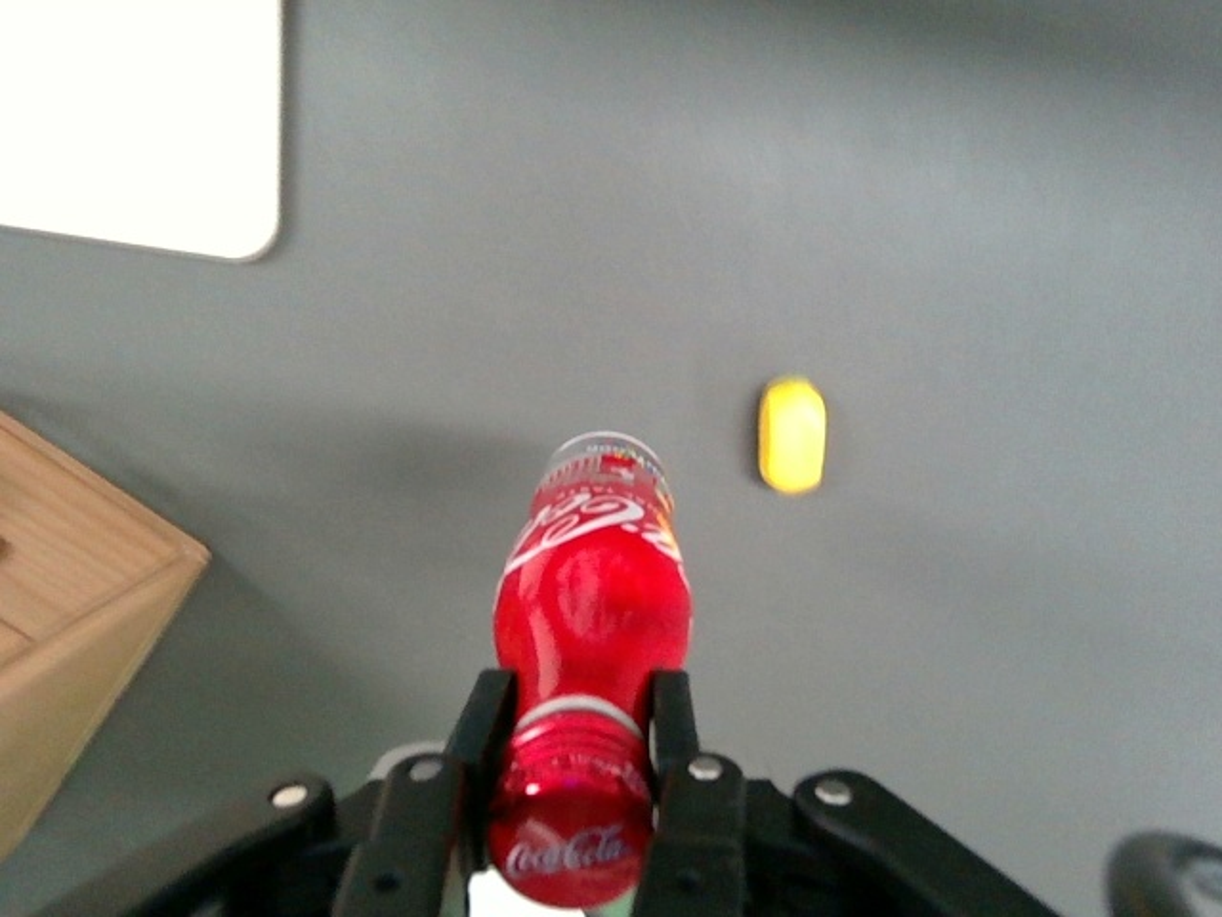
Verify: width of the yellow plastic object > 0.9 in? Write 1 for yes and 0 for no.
1

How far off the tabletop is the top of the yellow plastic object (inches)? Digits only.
1.7

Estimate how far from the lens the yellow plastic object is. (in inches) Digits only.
20.1

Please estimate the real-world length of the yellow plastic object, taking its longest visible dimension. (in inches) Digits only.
3.3

